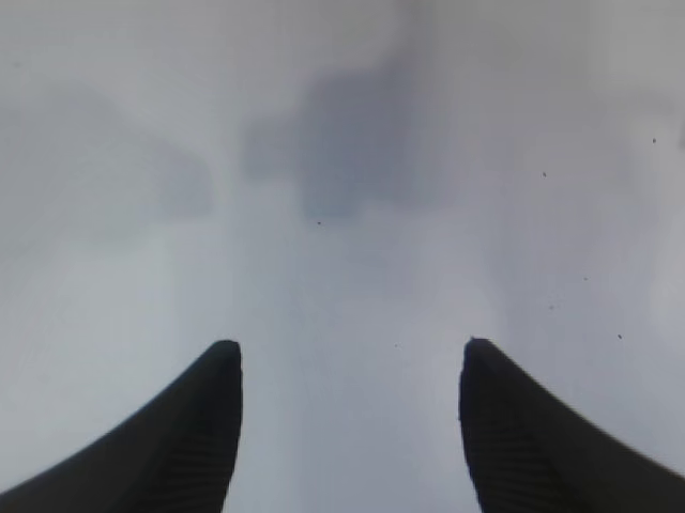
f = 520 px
distance from camera to point (504, 461), in mm? A rough figure will do.

92 mm

Give me the range from the camera to point (167, 34). Report lengths in mm. A rough figure will do.

218 mm

Distance from camera: which is greater, point (443, 450) or point (29, 406)?

point (443, 450)

Tell me the distance from the viewpoint to point (185, 338). Report lengths in mm. A rough figure will do.

232 mm

So how far is point (552, 191) from point (443, 450), in mm? A rough figure will do.

140 mm

